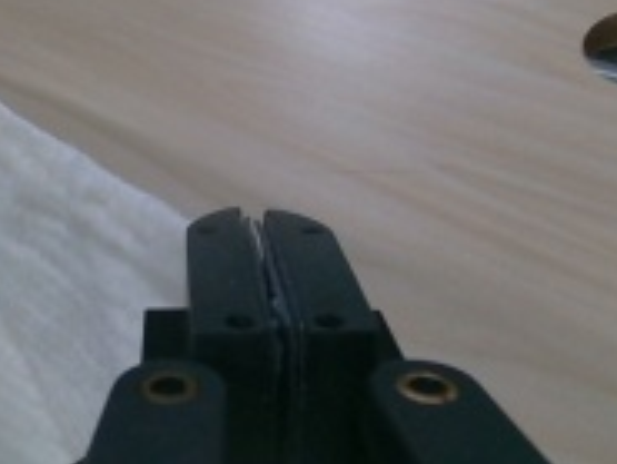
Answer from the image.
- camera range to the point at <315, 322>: 0.083 m
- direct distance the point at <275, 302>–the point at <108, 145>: 0.221 m
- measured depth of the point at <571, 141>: 0.267 m
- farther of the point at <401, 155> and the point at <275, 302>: The point at <401, 155>
